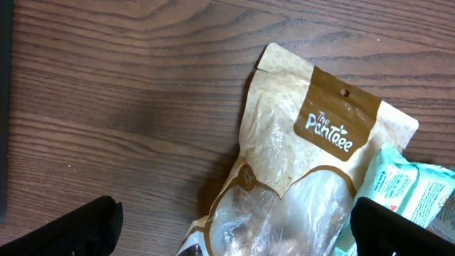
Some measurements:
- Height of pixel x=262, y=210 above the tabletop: 1.6 inches
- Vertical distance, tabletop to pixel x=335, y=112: 0.8 inches
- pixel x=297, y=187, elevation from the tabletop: 1.1 inches
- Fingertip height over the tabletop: 4.7 inches
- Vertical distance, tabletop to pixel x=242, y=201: 1.3 inches
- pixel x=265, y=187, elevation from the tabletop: 1.6 inches
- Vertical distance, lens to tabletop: 8.1 inches
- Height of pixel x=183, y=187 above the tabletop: 0.0 inches
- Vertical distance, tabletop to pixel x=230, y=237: 1.4 inches
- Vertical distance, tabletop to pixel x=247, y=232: 1.5 inches
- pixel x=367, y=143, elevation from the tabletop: 0.6 inches
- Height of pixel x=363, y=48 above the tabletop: 0.0 inches
